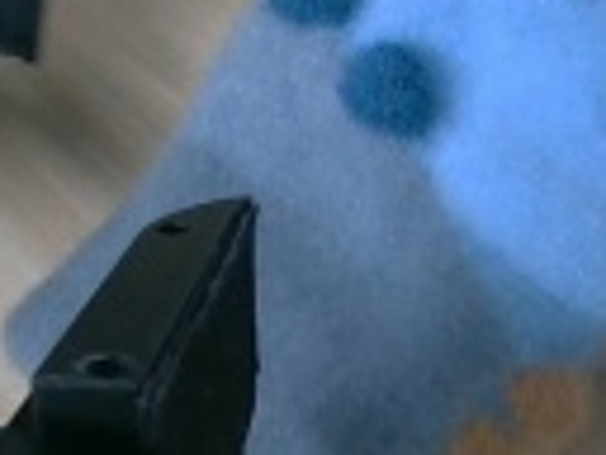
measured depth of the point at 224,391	8.8cm
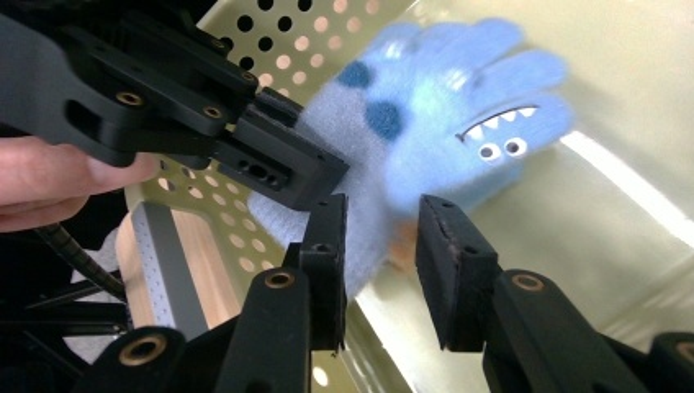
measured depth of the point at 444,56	13.2cm
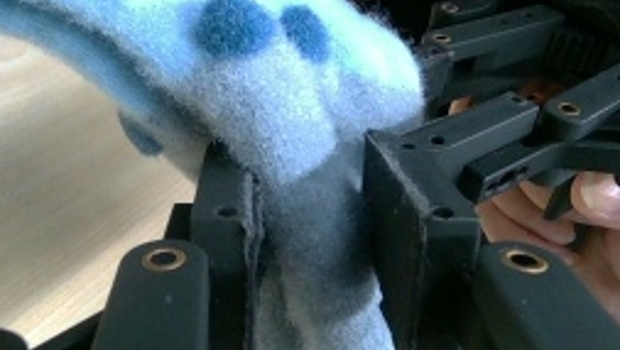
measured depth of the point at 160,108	8.6cm
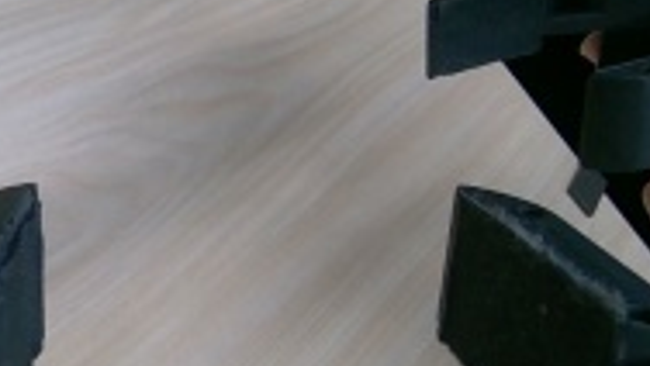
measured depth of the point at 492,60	24.0cm
